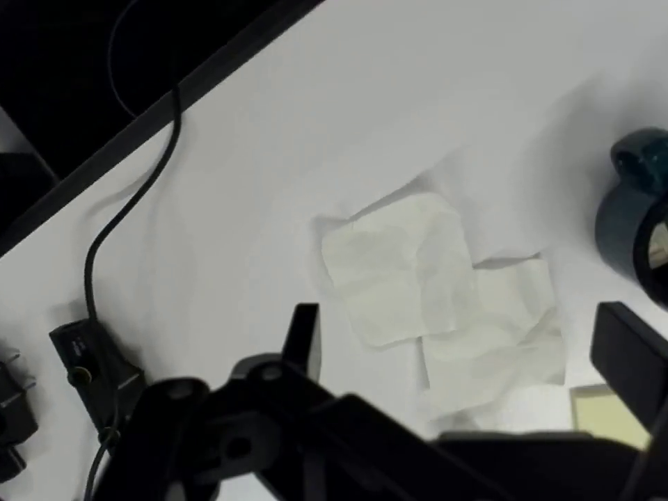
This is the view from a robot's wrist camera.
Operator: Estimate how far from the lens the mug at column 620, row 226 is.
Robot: 34.9 cm
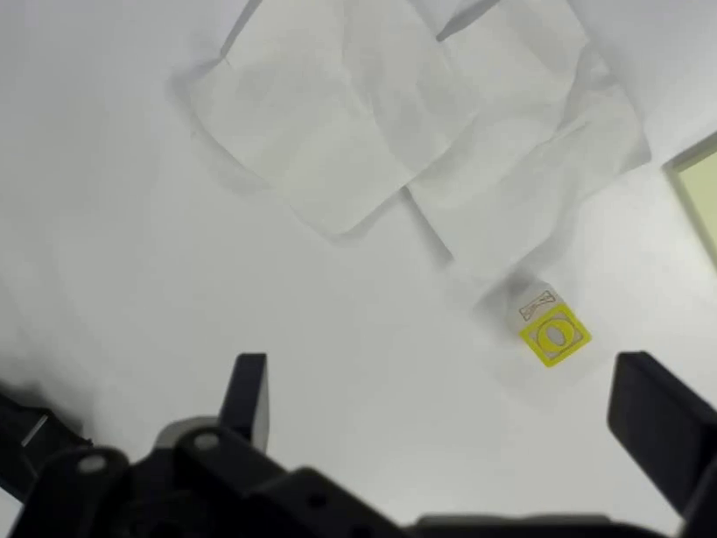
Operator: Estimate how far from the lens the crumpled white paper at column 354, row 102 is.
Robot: 34.2 cm
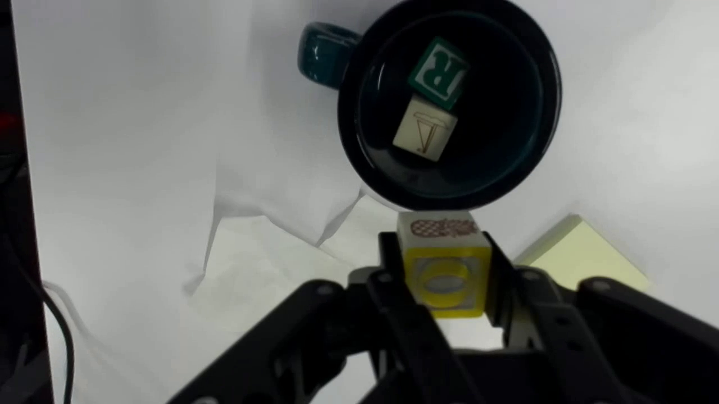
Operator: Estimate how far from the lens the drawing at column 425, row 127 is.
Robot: 24.3 cm
